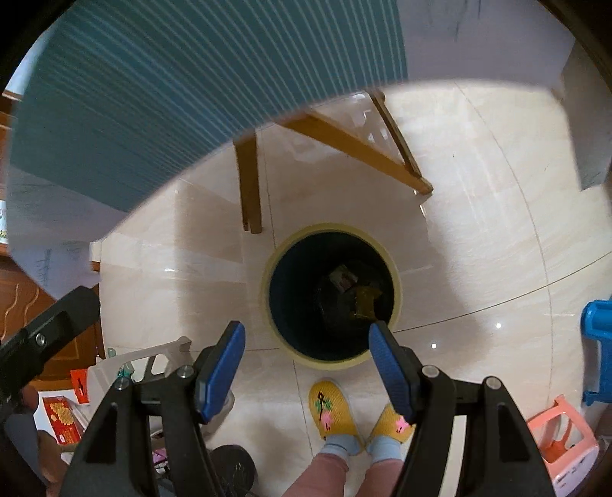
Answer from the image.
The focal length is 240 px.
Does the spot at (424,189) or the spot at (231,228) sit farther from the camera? the spot at (231,228)
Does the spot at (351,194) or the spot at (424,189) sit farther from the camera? the spot at (351,194)
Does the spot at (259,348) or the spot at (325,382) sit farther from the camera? the spot at (259,348)
